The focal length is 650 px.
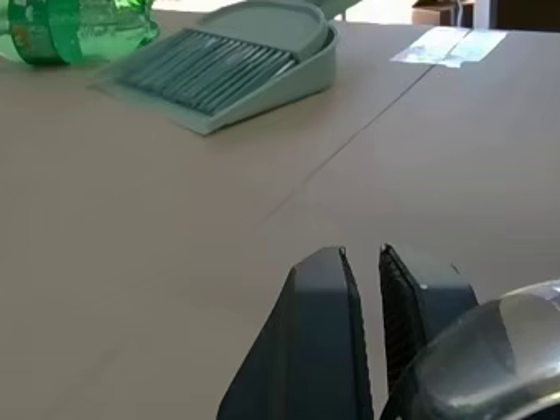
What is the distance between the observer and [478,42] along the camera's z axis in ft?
1.682

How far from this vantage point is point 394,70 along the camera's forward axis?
461mm

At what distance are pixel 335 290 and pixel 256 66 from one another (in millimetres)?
346

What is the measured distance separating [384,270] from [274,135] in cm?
27.5

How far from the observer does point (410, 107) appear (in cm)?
39.0

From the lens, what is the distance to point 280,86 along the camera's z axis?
1.293 feet

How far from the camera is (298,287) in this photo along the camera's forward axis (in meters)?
0.078

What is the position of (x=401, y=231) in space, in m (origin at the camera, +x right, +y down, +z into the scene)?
(0.049, 0.009, 0.262)

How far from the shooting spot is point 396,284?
3.34 inches

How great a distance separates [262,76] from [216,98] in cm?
3.1

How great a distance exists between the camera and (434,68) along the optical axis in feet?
1.505

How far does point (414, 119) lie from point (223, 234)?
15.8cm

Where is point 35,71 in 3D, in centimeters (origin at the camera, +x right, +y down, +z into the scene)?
(-19.4, -11.0, 52.1)

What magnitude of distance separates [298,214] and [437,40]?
0.306 metres

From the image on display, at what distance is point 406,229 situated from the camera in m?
0.263

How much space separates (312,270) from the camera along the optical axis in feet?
0.270

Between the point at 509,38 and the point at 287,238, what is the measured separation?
34.5 centimetres

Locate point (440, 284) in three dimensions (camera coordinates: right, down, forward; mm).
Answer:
(20, 9, 80)
